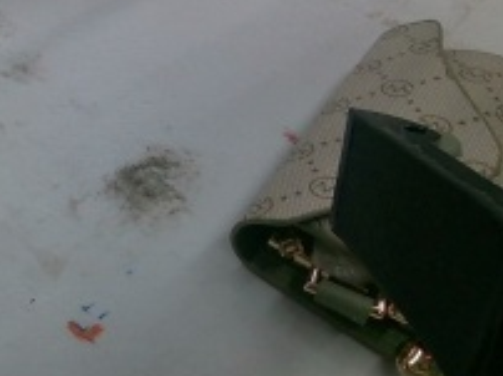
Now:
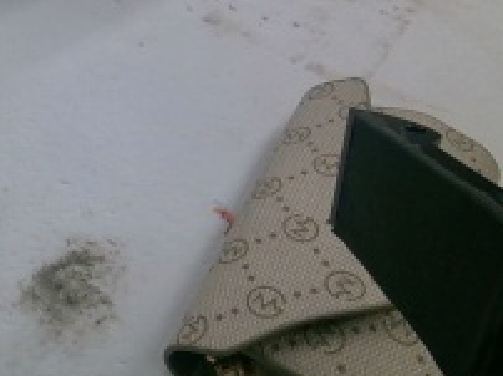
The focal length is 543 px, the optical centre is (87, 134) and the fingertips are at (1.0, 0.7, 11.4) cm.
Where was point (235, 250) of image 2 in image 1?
[302, 151]
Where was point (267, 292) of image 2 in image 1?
[329, 181]
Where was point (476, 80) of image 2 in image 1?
out of view
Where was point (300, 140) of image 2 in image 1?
[370, 70]
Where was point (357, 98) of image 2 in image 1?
[429, 36]
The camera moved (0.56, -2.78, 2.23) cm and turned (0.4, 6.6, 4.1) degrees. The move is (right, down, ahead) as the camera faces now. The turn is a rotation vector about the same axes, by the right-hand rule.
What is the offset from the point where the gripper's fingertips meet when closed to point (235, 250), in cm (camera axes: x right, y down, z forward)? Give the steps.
Same point in image 1: (302, 151)
Lens distortion: small
Corrected for the turn = (302, 151) rotated by (-0.4, -6.6, -4.1) degrees = (233, 141)
Parallax in y = 141 - 250 = -109 px
Pixels from centre = 141 - 134 = 7 px
Depth = (focal length × move down - pixels from centre × move ahead) / parallax = (543 × (-2.78) - 7 × 2.23) / (-109) = (-1509.54 - 15.61) / (-109) = -1525.15 / (-109) = 14.0 cm
Right of the camera = (x - centre x) × depth / focal length = (235 - 87) × 14.0 / 543 = 3.8 cm
Down from the camera = (y - centre y) × depth / focal length = (250 - 134) × 14.0 / 543 = 3.0 cm
Offset = (right, down, depth) - fingertips = (3.8, 3.0, 14.0) - (1.0, 0.7, 11.4) = (2.8, 2.3, 2.6) cm
Between the fingers? no
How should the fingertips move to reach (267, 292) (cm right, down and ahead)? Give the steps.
Same point in image 1: (329, 181)
Lens distortion: small
Corrected for the turn = (329, 181) rotated by (-0.4, -6.6, -4.1) degrees = (260, 168)
Parallax in y = 168 - 292 = -124 px
Pixels from centre = 168 - 134 = 34 px
Depth = (focal length × move down - pixels from centre × move ahead) / parallax = (543 × (-2.78) - 34 × 2.23) / (-124) = (-1509.54 - 75.82) / (-124) = -1585.36 / (-124) = 12.8 cm
Right of the camera = (x - centre x) × depth / focal length = (267 - 87) × 12.8 / 543 = 4.2 cm
Down from the camera = (y - centre y) × depth / focal length = (292 - 134) × 12.8 / 543 = 3.7 cm
Offset = (right, down, depth) - fingertips = (4.2, 3.7, 12.8) - (1.0, 0.7, 11.4) = (3.2, 3.0, 1.4) cm
Between the fingers? no
